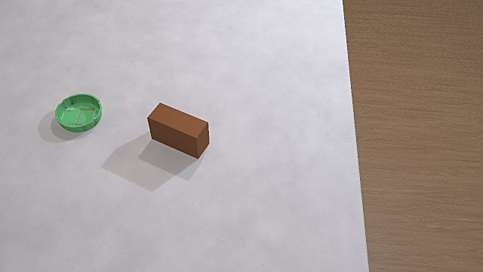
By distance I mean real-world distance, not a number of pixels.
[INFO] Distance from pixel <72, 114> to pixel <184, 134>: 225 mm
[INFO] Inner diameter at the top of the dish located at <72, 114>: 71 mm
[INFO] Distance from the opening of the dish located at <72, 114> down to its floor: 17 mm
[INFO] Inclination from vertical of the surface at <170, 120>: 90 degrees
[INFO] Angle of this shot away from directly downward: 38 degrees
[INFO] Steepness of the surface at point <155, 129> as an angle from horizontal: 90 degrees
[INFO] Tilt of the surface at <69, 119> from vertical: 90 degrees
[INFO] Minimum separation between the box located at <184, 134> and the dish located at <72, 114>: 98 mm
